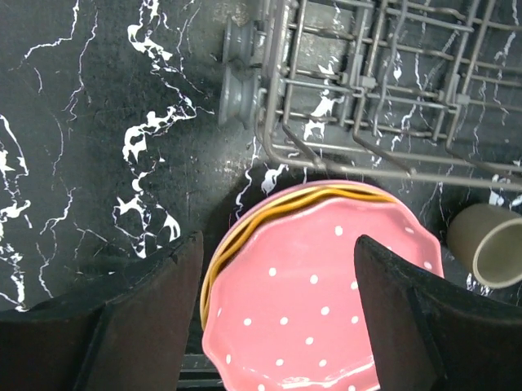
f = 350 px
How far does the hand have to reach forward to get level with the dish rack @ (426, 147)?
A: 47 cm B: 22 cm C: 32 cm D: 15 cm
=> D
Does the end effector need a leftward or rightward shift to align with the dish rack?
A: left B: right
=> B
At what distance from the camera does the pink plate @ (285, 338) appear?
A: 60 cm B: 29 cm C: 41 cm
=> B
